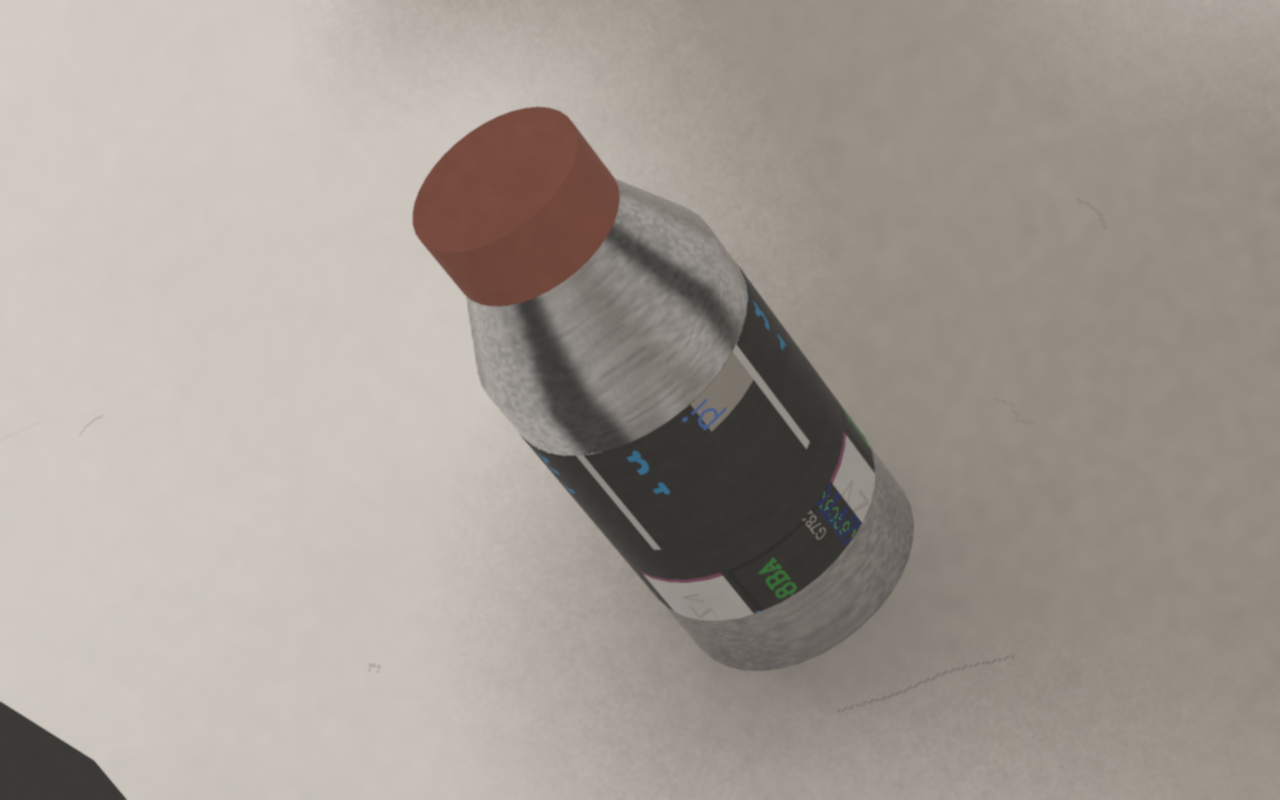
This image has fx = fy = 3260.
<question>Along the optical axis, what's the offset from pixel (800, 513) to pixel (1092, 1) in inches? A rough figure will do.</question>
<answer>Pixel (1092, 1) is 4 inches farther back.</answer>
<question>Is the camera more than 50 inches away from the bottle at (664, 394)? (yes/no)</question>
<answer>No</answer>
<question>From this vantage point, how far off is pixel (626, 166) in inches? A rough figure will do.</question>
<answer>26 inches from the camera.</answer>
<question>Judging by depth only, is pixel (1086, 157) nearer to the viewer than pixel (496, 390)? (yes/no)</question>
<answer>No</answer>
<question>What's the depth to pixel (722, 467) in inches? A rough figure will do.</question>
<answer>Approximately 21 inches.</answer>
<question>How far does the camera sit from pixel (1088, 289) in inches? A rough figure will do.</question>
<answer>Around 23 inches.</answer>
